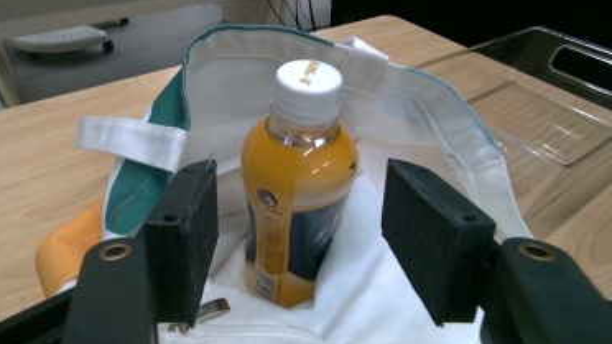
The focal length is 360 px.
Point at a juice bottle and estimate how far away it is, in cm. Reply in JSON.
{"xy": [296, 183], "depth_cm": 16.3}
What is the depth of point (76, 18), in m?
1.265
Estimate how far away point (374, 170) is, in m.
0.276
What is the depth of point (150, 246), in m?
0.071
